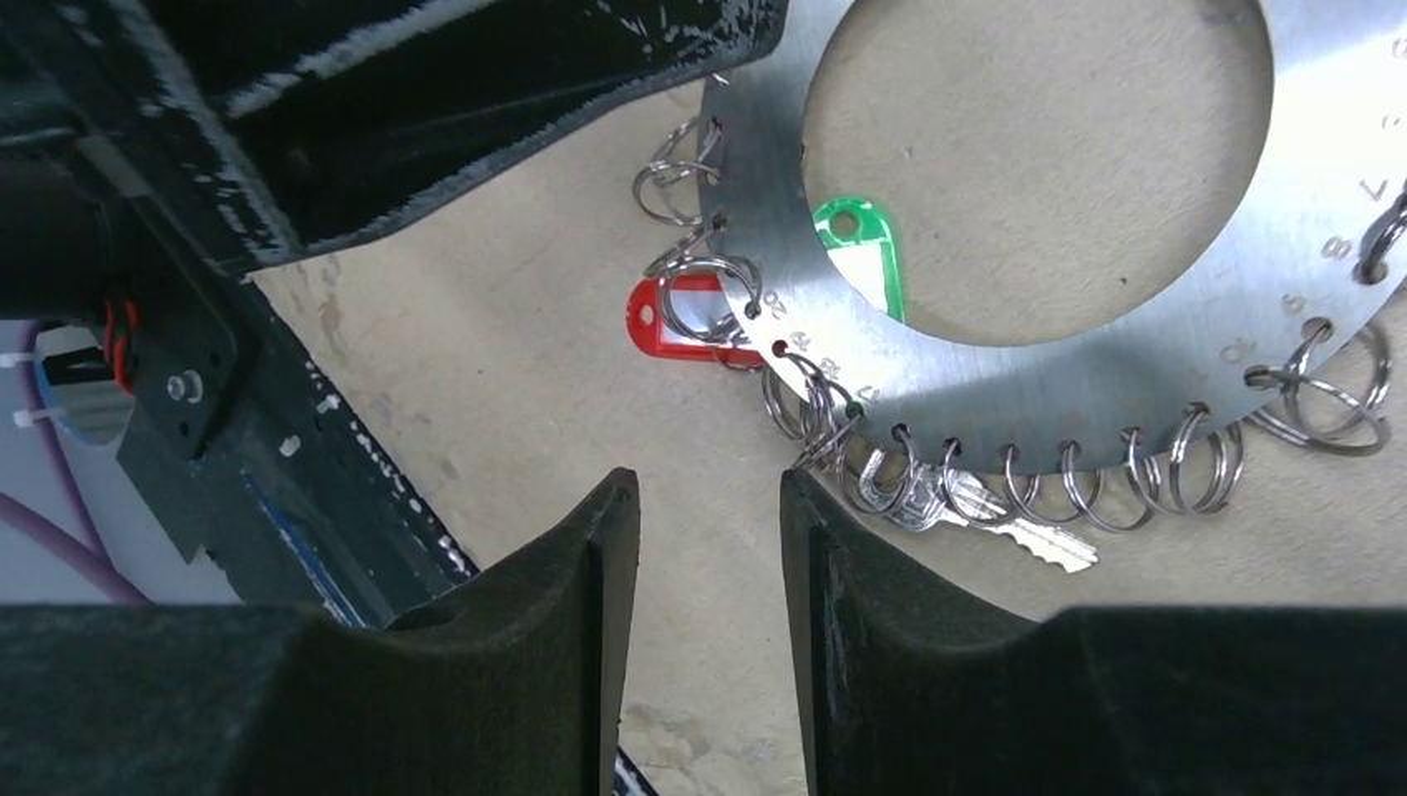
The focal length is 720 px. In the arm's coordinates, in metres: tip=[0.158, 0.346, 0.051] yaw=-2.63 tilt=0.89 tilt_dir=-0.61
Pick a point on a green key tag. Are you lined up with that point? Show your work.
Green key tag: at (851, 219)
Spot straight below the gripper: (784, 452)
Offset right in the picture ≈ 0.019 m
Offset up in the picture ≈ 0.056 m
Picture right, in the arm's axes = (cos(yaw), sin(yaw)) = (cos(-2.63), sin(-2.63)) = (-0.872, -0.490)
Picture up, in the arm's axes = (-sin(yaw), cos(yaw)) = (0.490, -0.872)
Move = offset right × picture right + offset up × picture up = 0.019 × (-0.872, -0.490) + 0.056 × (0.490, -0.872) = (0.011, -0.058) m
Goal = tip + move = (0.158, 0.346) + (0.011, -0.058) = (0.169, 0.288) m
Distance to move = √(0.011² + (-0.058)²) = 0.059 m
Lined up (within 0.02 m)? 0.059 ≥ 0.02, so no
